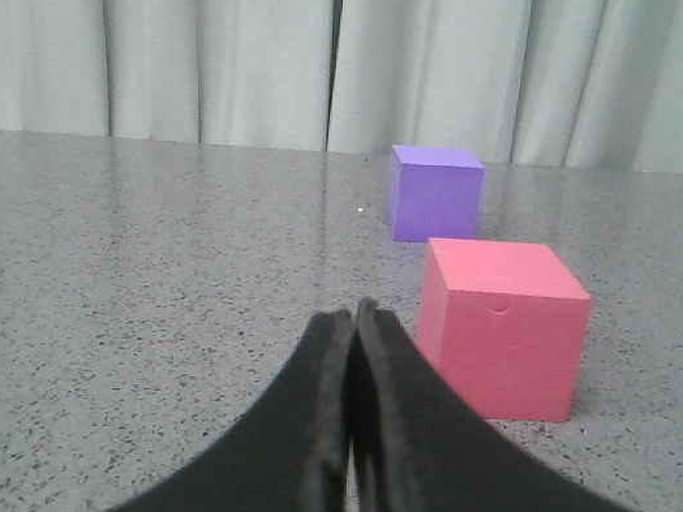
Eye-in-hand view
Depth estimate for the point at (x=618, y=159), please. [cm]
Relative to the camera, the point at (x=618, y=159) sits at a depth of 74.5 cm.

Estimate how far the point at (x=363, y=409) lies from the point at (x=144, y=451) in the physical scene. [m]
Going straight from the point at (x=144, y=451) to the point at (x=363, y=409) covers 0.177 m.

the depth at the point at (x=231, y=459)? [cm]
From the viewpoint of this photo, the point at (x=231, y=459) is 7.2 cm away.

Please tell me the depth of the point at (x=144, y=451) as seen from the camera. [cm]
From the viewpoint of this photo, the point at (x=144, y=451) is 25.1 cm away.

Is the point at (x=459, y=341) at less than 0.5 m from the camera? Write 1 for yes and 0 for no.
1

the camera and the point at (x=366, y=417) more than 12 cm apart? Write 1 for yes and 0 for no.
0

